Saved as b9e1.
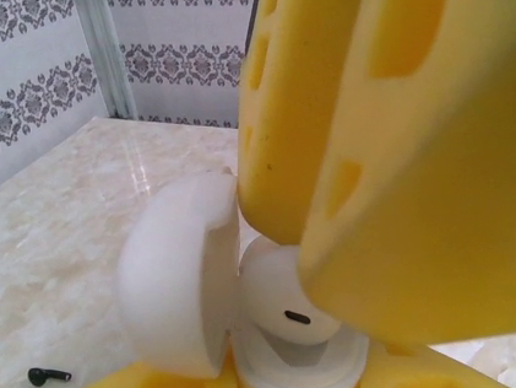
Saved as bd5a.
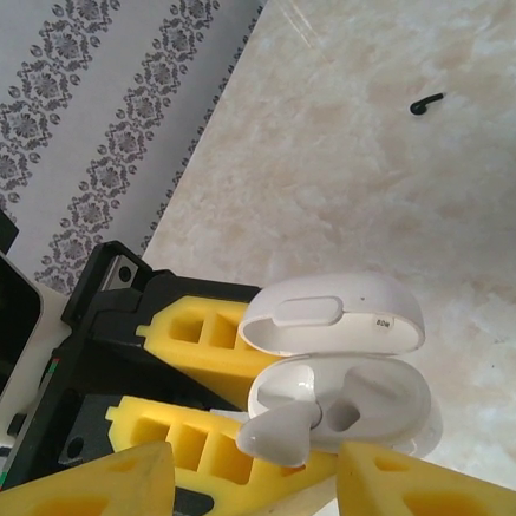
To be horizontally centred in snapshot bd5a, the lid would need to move left.
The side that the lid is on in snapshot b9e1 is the left.
